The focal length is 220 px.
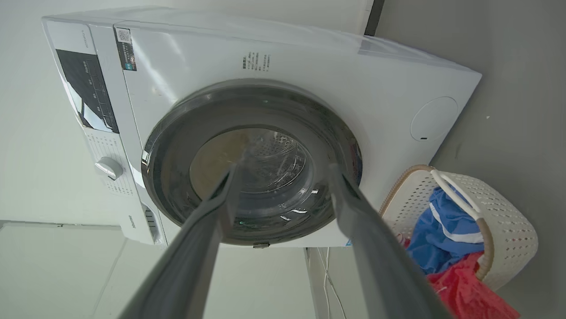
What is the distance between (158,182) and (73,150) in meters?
0.962

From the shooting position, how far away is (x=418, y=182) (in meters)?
0.512

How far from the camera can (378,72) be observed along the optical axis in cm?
41.8

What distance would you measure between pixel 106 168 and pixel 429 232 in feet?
2.541

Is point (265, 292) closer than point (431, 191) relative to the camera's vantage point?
No

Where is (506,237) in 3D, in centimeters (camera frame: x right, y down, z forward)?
(34.1, 11.9, 32.5)

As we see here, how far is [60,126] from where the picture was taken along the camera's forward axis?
0.967 meters

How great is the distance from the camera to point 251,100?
37.4 cm

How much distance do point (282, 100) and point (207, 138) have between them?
0.173 m

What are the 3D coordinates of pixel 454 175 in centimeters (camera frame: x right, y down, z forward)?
(34.0, 3.1, 43.3)

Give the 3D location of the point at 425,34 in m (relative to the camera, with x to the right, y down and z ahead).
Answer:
(0.425, -0.373, 0.647)

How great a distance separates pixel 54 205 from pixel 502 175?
198.3 cm

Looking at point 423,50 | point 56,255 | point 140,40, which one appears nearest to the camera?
point 140,40

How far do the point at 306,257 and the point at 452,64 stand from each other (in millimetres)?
1372

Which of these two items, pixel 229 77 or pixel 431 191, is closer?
pixel 229 77

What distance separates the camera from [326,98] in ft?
1.437

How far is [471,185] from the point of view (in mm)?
408

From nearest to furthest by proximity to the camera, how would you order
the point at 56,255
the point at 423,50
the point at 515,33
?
1. the point at 515,33
2. the point at 423,50
3. the point at 56,255

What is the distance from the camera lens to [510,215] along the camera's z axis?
1.167 feet

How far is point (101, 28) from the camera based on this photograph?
0.334 metres

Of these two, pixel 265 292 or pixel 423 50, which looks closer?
pixel 423 50

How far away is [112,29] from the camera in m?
0.335

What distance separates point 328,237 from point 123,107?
0.655 meters
